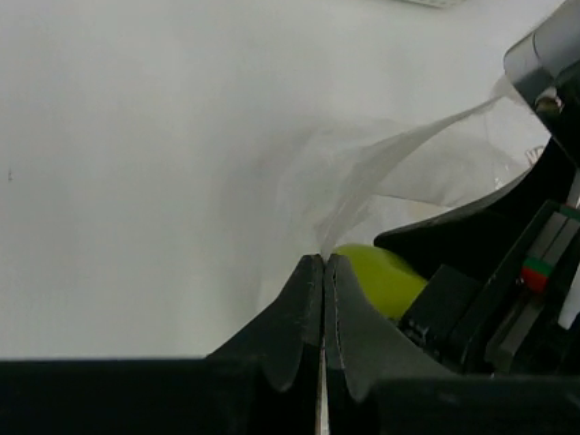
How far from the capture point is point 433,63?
44.6cm

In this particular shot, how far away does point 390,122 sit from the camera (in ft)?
1.358

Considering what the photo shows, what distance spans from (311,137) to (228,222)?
0.090 metres

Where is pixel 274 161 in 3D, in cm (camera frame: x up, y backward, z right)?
(3.8, -36.4, -1.0)

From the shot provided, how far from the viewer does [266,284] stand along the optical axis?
347 mm

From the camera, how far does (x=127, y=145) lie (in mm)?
322

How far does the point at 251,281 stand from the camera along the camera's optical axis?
342 millimetres

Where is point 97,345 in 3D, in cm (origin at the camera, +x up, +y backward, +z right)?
(-7.0, -29.7, -10.4)

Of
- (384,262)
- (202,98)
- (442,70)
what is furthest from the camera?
(442,70)

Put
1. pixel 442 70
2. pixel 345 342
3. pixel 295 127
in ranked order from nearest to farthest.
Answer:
1. pixel 345 342
2. pixel 295 127
3. pixel 442 70

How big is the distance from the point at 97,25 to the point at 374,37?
21.0cm

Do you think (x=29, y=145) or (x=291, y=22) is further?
(x=291, y=22)

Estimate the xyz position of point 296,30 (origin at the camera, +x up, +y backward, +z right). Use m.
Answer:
(0.138, -0.389, 0.005)

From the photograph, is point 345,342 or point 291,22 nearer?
point 345,342

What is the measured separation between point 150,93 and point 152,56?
0.025 metres

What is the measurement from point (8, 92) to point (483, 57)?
1.266ft

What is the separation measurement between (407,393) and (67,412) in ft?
0.069

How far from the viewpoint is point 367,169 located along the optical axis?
38.6 cm

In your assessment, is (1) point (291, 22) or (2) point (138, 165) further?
(1) point (291, 22)

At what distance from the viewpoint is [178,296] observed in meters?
0.321

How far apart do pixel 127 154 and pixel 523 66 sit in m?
0.258

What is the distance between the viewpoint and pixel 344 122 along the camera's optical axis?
39.4 cm

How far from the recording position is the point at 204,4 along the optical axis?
359 mm
